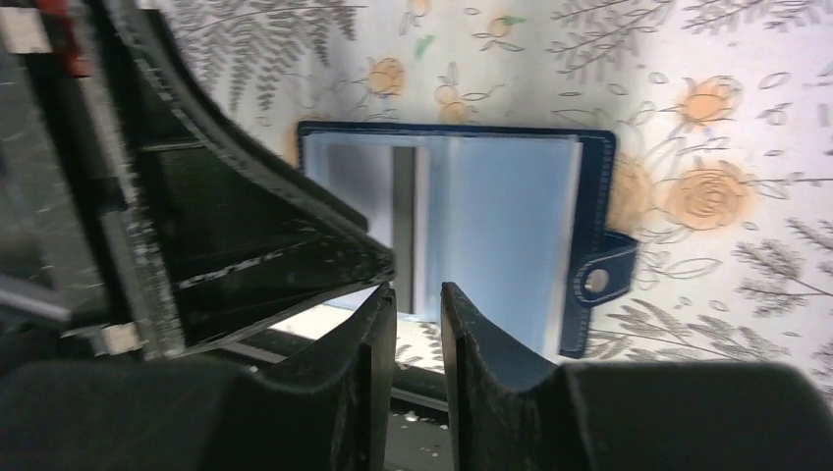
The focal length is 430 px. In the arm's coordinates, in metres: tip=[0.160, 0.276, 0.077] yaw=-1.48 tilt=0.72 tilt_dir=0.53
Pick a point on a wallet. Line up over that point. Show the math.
Wallet: at (478, 198)
Spot straight below the gripper: (462, 251)
Error right in the picture ~ 0.008 m
Error up in the picture ~ 0.025 m
Picture right, in the arm's axes = (cos(yaw), sin(yaw)) = (cos(-1.48), sin(-1.48)) = (0.091, -0.996)
Picture up, in the arm's axes = (-sin(yaw), cos(yaw)) = (0.996, 0.091)
Move = error right * picture right + error up * picture up = 0.008 * (0.091, -0.996) + 0.025 * (0.996, 0.091) = (0.026, -0.006) m
New position = tip + move = (0.160, 0.276) + (0.026, -0.006) = (0.186, 0.270) m
Distance to move = sqrt(0.026**2 + (-0.006)**2) = 0.027 m
Already lined up (within 0.02 m)? 0.027 >= 0.02, so no
